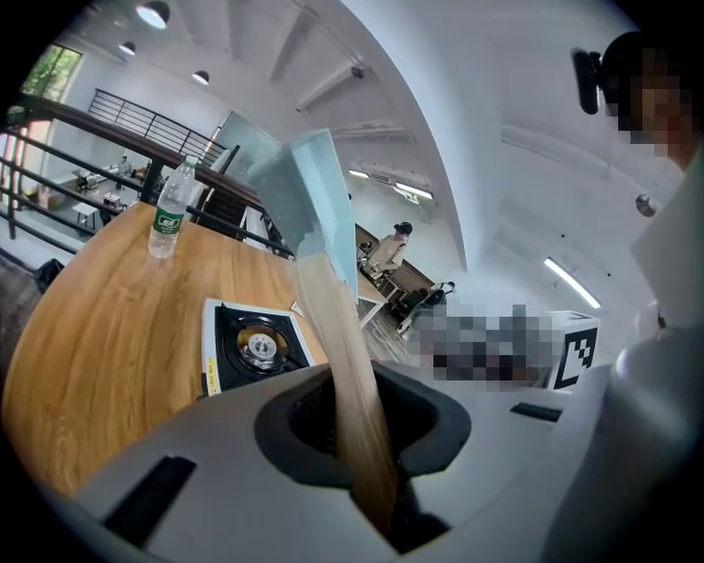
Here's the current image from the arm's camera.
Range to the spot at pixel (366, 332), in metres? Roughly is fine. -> 2.73 m
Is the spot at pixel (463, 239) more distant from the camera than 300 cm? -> nope
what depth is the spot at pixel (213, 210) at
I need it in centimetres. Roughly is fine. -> 353 cm
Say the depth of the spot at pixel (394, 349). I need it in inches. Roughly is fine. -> 110 in
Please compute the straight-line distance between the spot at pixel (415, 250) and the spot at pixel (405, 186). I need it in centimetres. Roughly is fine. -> 175 cm
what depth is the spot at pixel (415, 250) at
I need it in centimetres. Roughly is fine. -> 451 cm
